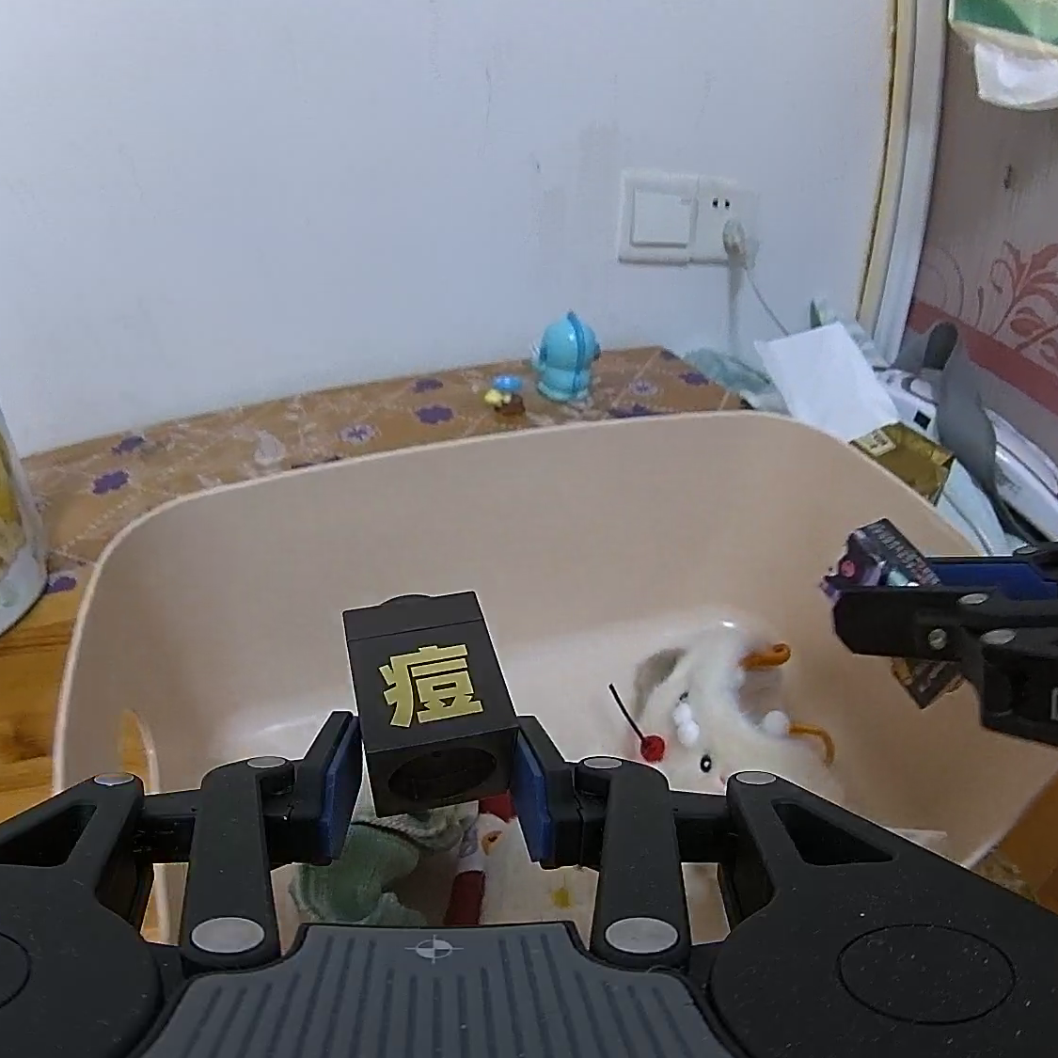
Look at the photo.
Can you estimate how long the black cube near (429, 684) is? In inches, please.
Along its longest axis, the black cube near (429, 684) measures 1.8 inches.
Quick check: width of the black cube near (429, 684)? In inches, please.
The span of the black cube near (429, 684) from edge to edge is 1.2 inches.
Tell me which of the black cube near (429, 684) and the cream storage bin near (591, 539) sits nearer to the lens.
Weighing the black cube near (429, 684) against the cream storage bin near (591, 539) for camera distance, the nearer is the black cube.
